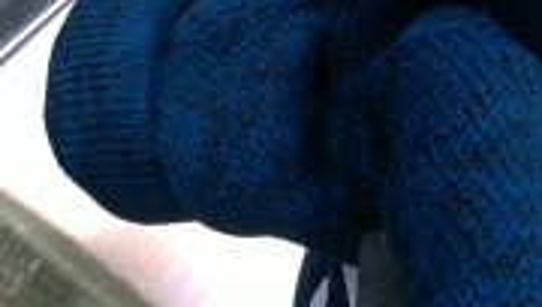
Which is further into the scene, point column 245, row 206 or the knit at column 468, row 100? Point column 245, row 206
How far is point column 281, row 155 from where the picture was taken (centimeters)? ~11.0 cm
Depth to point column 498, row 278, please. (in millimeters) ~68 mm
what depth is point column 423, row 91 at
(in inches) ~3.0 in
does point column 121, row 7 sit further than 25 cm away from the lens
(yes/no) No
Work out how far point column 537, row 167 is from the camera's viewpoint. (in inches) ~2.7 in
